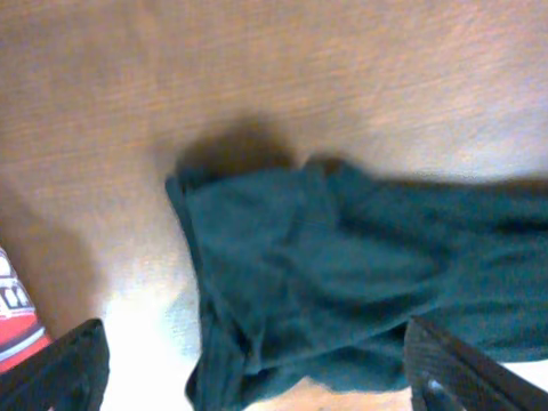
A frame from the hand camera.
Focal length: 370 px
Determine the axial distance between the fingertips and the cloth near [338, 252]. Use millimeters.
105 mm
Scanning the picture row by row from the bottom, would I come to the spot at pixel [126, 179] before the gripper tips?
no
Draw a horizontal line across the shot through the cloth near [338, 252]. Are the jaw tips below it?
yes
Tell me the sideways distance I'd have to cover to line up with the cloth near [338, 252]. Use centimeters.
right: 4.5 cm
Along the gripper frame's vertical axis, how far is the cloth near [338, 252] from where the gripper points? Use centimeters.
down: 4.3 cm
